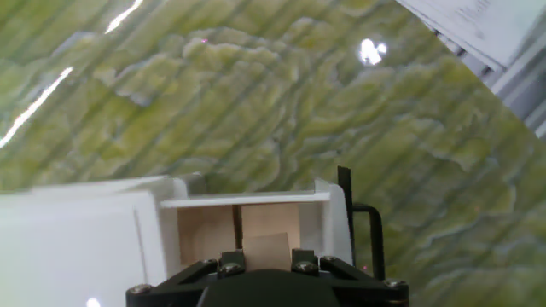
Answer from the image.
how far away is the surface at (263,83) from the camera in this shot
about 48.4 cm
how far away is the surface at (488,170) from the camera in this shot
about 48.2 cm
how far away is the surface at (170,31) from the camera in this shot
about 48.4 cm
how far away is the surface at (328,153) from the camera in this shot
about 48.3 cm
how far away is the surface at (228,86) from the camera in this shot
about 48.4 cm
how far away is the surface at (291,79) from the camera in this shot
about 48.3 cm
